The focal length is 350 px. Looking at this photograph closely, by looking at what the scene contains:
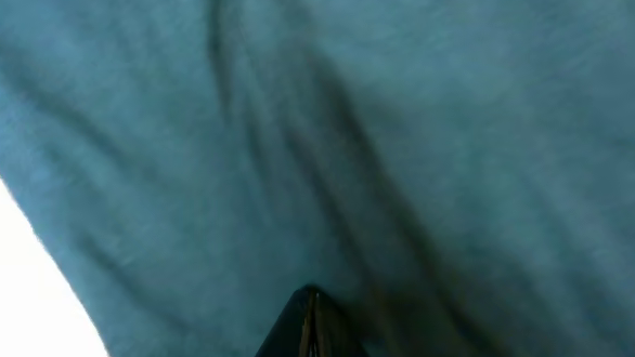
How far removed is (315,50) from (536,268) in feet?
0.270

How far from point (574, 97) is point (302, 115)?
71 millimetres

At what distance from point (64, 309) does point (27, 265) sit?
0.017 m

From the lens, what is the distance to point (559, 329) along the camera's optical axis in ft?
0.301

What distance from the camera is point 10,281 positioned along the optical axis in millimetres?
103

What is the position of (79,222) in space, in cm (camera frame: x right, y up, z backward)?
(-7.1, -1.3, -10.2)

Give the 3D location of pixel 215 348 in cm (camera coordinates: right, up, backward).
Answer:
(-3.0, -4.9, -10.0)

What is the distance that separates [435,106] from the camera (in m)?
0.094

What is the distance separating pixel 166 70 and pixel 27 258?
0.231ft

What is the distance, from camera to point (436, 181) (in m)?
0.094

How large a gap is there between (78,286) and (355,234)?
0.084 metres

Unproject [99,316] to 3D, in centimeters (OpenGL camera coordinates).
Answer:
(-6.5, -4.1, -10.3)

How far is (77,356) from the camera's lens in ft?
0.338

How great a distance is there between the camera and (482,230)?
0.093 meters

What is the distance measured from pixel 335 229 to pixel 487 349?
52 mm

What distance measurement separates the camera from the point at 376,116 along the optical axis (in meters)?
0.094

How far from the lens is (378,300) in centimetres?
9.7

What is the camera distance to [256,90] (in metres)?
0.098
